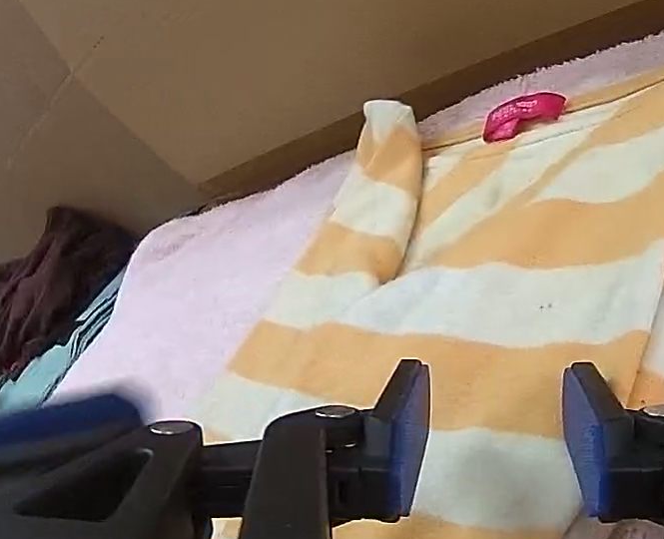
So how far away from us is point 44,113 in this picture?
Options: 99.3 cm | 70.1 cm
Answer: 70.1 cm
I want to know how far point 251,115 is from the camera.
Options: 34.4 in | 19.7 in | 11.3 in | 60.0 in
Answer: 19.7 in
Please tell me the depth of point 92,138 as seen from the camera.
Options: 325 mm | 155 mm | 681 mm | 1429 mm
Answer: 681 mm
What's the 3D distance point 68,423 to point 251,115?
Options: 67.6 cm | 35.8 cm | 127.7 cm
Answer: 35.8 cm
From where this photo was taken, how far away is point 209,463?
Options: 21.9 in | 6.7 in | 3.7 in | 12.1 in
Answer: 3.7 in
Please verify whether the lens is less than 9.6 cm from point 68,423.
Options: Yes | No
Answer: No
